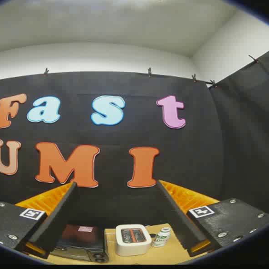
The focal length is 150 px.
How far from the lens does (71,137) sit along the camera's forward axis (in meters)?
0.72

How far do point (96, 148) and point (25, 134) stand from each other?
0.43 meters

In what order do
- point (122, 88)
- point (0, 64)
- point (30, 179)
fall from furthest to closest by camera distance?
point (0, 64) > point (122, 88) > point (30, 179)

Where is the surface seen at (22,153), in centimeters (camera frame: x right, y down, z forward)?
(-61.8, 12.5, 65.3)

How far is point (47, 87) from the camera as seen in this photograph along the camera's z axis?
0.77 meters

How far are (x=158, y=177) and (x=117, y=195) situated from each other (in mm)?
239

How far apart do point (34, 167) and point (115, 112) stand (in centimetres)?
56.9

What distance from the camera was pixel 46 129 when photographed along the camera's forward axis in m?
0.71

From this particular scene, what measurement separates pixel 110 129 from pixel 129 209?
19.26 inches

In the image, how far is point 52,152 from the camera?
67.9 cm

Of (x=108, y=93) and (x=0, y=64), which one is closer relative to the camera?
(x=108, y=93)

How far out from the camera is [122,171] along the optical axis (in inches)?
28.43

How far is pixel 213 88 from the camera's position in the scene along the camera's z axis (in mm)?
1016

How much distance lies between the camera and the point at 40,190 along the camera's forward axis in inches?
24.48

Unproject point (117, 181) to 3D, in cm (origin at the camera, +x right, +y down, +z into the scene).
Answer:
(-8.1, 26.8, 70.4)

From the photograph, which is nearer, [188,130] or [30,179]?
[30,179]

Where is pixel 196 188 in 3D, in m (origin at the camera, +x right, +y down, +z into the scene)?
(0.372, 0.362, 0.774)

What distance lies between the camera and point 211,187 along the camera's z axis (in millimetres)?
794

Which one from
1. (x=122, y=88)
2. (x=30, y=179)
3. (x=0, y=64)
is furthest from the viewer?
(x=0, y=64)

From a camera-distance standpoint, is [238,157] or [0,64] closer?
[238,157]

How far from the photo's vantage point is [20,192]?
1.957ft

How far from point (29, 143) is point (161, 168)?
2.443ft

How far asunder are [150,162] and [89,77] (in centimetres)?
67.6
